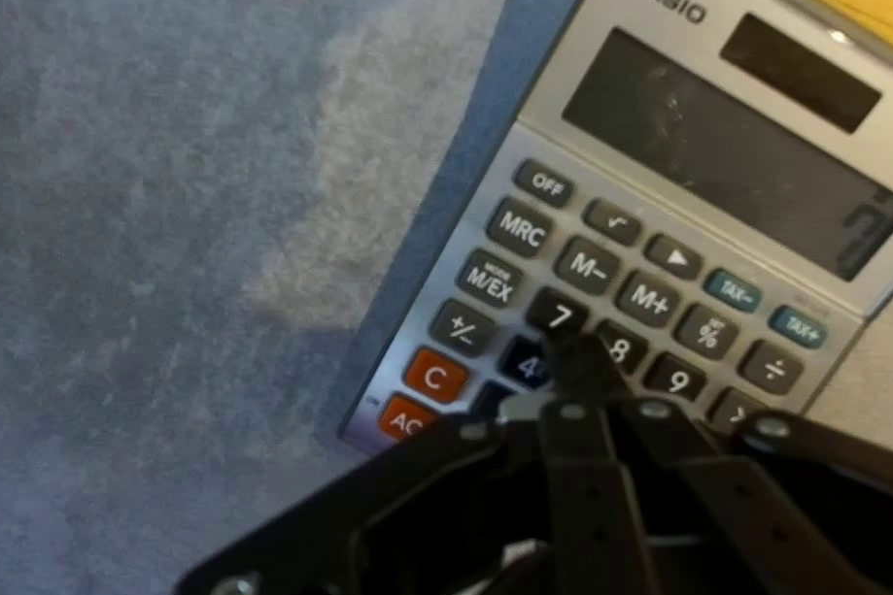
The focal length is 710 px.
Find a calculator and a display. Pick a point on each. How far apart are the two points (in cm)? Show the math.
Calculator: at (742, 164), depth: about 16.9 cm
Display: at (660, 115), depth: about 16.6 cm
Difference across the image: about 2.3 cm
Depth difference = 16.9 - 16.6 = 0.3 cm
Total distance = sqrt(difference across the image^2 + depth difference^2) = sqrt(2.3^2 + 0.3^2) = 2.3 cm
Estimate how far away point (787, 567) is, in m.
0.081
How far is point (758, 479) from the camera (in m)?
0.100
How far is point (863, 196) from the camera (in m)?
0.169
